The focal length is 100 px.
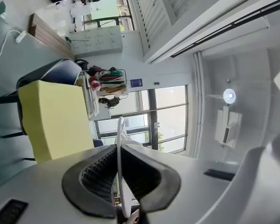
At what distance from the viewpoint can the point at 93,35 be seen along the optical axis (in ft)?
7.597

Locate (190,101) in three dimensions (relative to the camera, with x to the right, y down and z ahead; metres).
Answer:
(2.437, -0.431, 4.521)

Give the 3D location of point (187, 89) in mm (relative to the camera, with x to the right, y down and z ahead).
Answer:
(2326, -1036, 4512)

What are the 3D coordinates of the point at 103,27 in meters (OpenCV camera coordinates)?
(-1.113, -2.884, 2.343)

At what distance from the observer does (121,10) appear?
9.347 ft

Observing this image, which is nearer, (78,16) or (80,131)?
(80,131)

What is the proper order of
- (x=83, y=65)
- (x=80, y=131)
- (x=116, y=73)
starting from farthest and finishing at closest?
(x=116, y=73) > (x=83, y=65) > (x=80, y=131)

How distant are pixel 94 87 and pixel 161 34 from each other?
2.505 meters

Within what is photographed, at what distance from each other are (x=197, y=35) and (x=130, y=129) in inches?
152.59

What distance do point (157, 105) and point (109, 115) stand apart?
2.121 metres

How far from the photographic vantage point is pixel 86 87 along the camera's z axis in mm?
2071

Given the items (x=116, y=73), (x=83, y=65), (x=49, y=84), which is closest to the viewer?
(x=49, y=84)

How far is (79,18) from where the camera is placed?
2226mm

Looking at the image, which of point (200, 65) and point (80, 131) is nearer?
point (80, 131)

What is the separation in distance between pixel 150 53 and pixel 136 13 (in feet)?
7.113

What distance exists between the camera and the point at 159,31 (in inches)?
91.60

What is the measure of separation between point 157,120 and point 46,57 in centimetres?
436.2

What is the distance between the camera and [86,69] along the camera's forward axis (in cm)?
258.9

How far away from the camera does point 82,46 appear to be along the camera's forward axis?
2.303 m

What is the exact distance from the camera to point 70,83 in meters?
0.672

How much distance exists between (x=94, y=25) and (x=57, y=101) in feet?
14.896

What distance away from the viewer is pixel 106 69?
10.299 feet
